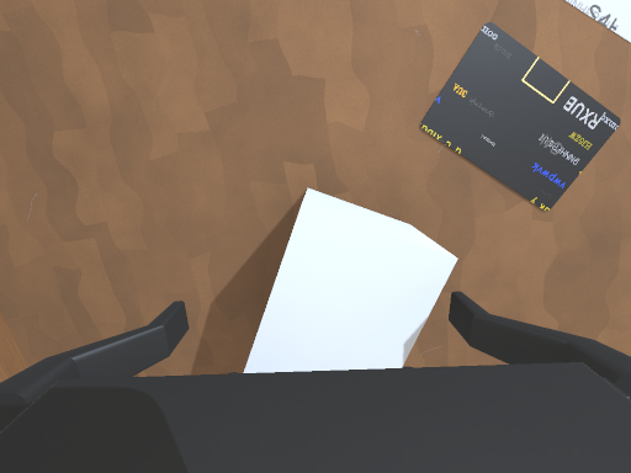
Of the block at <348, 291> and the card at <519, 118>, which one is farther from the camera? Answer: the card
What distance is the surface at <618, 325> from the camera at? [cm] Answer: 17.3 cm
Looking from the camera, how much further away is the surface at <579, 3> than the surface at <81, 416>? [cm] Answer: 8.6 cm
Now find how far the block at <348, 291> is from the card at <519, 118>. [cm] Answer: 12.5 cm
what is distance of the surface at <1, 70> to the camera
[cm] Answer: 14.1 cm
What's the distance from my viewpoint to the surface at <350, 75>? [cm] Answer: 14.0 cm
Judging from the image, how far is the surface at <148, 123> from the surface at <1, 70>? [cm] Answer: 7.3 cm
